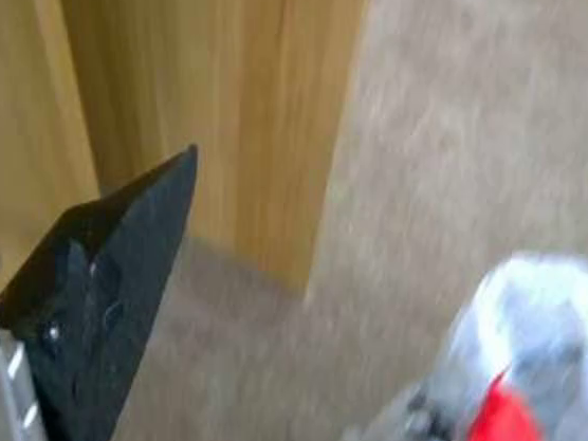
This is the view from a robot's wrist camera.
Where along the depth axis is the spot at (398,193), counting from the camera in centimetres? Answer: 69.8 cm, roughly.
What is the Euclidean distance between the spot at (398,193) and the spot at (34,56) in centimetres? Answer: Close to 47.8 cm.
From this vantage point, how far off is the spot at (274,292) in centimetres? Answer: It's 60.2 cm away.
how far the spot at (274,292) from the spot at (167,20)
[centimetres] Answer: About 27.5 cm apart.
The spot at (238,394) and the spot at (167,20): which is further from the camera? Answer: The spot at (238,394) is more distant.
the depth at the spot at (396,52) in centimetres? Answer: About 84.1 cm from the camera.
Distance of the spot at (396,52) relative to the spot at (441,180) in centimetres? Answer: They're about 21.5 cm apart.
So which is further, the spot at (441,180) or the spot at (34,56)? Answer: The spot at (441,180) is the more distant one.
